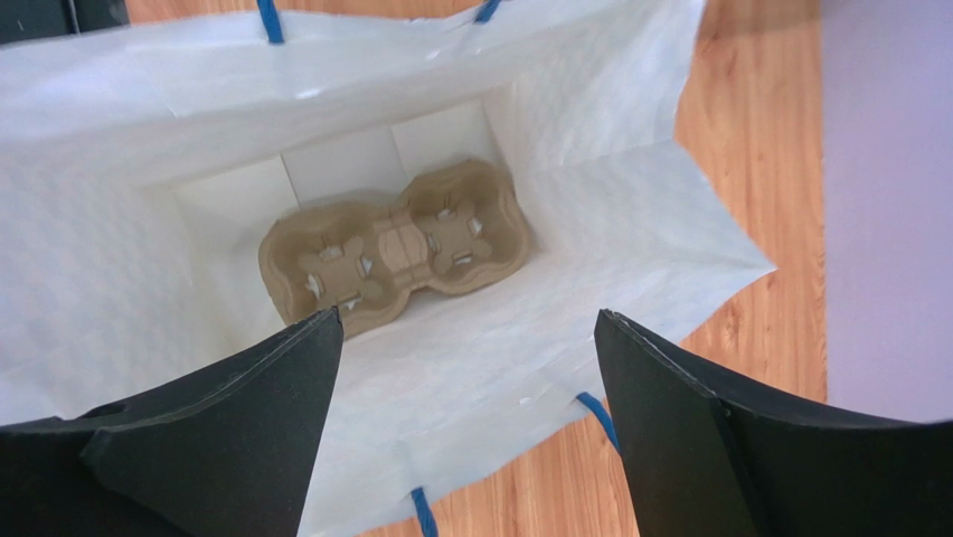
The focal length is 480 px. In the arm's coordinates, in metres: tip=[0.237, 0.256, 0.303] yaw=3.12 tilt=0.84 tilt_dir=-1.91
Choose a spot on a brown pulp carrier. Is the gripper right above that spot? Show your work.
Brown pulp carrier: at (392, 246)
Spot straight below the gripper: (366, 257)
Offset right in the picture ≈ 0.018 m
Offset up in the picture ≈ 0.009 m
Picture right, in the arm's axes = (cos(yaw), sin(yaw)) = (cos(3.12), sin(3.12)) = (-1.000, 0.022)
Picture up, in the arm's axes = (-sin(yaw), cos(yaw)) = (-0.022, -1.000)
Move = offset right · picture right + offset up · picture up = 0.018 · (-1.000, 0.022) + 0.009 · (-0.022, -1.000) = (-0.018, -0.009) m
Goal = tip + move = (0.237, 0.256) + (-0.018, -0.009) = (0.219, 0.247) m
Distance to move = √((-0.018)² + (-0.009)²) = 0.02012 m
Lined up (within 0.02 m)? 0.02012 ≥ 0.02, so no
